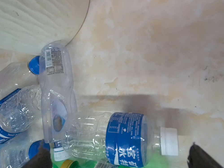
(1) How close are the fingertips to the white-capped bottle at (x=120, y=138), distance-wise? Tell me briefly.
Solution: Looks like 9.7 cm.
